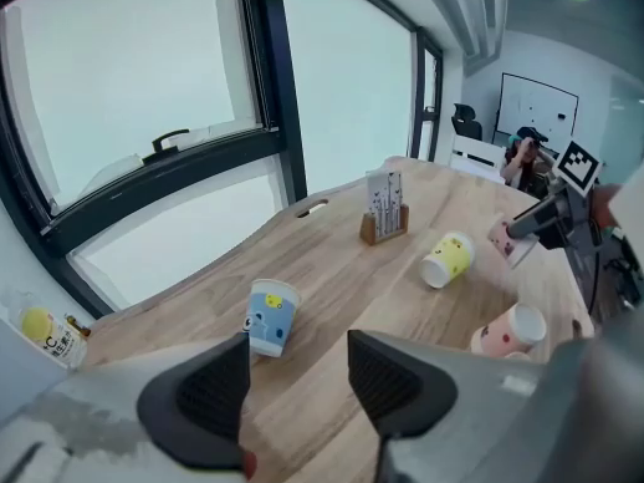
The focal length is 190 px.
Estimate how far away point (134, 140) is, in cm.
43.4
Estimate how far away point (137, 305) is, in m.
0.306
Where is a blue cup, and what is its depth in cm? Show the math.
Pixel: (270, 316)
Edges: (260, 353), (278, 281)
Size in the image = √((278 - 260)² + (353 - 281)²) = 74 px
Physical size ≈ 8.9 cm
Distance from the camera = focal length × physical size / size in the image = 190 × 8.9 / 74 = 22.9 cm
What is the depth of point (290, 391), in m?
0.187
